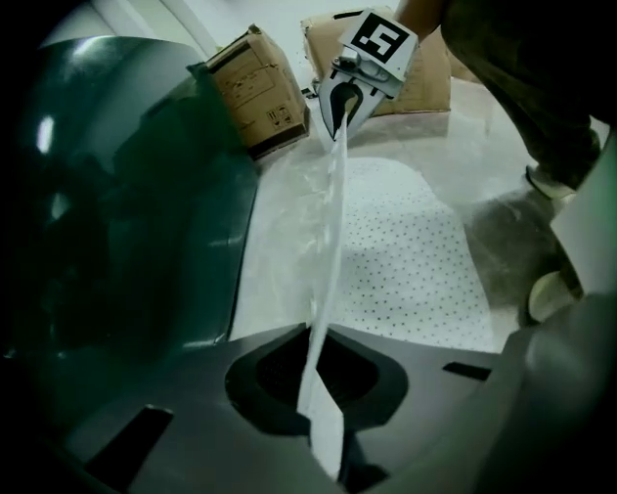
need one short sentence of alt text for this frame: Two grippers hold a thin white material above a pale floor, with a glossy dark green surface to the left.
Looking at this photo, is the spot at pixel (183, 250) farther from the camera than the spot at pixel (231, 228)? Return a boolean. False
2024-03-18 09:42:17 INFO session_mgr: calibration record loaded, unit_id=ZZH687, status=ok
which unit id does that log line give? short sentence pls The unit id is ZZH687.
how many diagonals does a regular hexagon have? nine diagonals
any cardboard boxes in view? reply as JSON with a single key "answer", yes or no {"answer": "yes"}
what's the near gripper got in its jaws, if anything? thin white sheet of material
